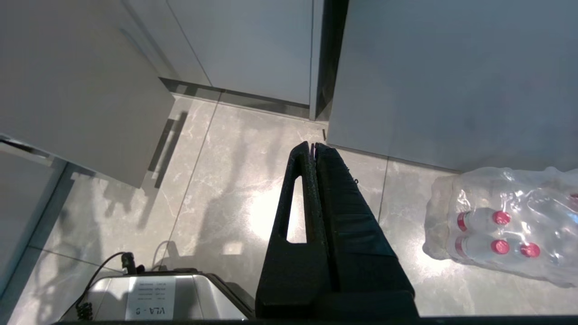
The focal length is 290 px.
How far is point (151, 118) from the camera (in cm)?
81.6
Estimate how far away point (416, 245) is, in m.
0.84
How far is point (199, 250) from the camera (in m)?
0.88
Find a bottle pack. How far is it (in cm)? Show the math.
Position in the image: (505, 225)
Opposite edges: (500, 168), (500, 271)
Span in pixels = 271 − 168 = 103 px
Physical span ≈ 25.2 cm
Depth = focal length × physical span ÷ span in pixels = 290 × 25.2 ÷ 103 = 71.0 cm
